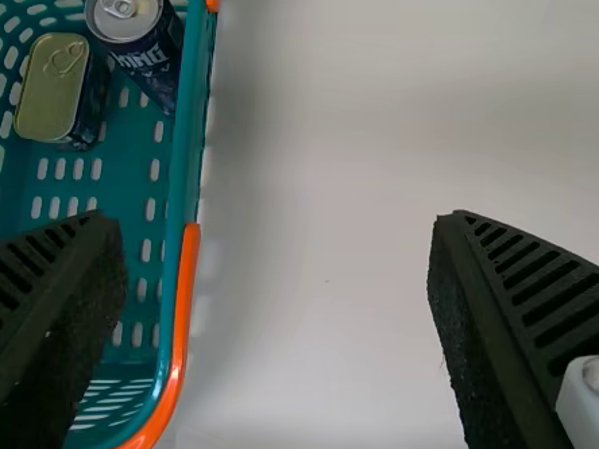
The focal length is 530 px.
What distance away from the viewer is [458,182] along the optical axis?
0.324 m

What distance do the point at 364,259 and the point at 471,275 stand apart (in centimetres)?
22.8

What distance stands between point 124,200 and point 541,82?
0.360 meters

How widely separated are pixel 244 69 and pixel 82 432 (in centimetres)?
23.9

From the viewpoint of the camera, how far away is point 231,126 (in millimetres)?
343

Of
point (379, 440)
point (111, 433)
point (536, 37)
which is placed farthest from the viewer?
point (536, 37)

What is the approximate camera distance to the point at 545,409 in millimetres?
71

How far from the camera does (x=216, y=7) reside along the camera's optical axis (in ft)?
0.957

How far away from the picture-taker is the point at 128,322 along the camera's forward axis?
0.468 meters

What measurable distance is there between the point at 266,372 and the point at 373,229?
106 millimetres

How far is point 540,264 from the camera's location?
9.6 centimetres

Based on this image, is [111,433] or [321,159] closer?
[111,433]

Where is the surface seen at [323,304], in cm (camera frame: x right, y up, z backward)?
(1.4, -4.7, -32.1)

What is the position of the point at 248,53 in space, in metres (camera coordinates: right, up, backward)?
(-0.034, 0.116, -0.349)

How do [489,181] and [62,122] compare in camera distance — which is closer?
[489,181]

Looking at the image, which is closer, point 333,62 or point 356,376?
point 356,376

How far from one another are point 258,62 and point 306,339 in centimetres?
18.2

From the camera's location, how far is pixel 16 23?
47.0cm

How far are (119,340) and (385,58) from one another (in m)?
0.323

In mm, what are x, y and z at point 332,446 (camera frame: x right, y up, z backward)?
(19, -126, -309)

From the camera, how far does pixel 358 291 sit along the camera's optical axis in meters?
0.321

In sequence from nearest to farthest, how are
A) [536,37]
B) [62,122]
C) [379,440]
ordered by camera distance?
[379,440] → [536,37] → [62,122]

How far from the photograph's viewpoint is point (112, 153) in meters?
0.494
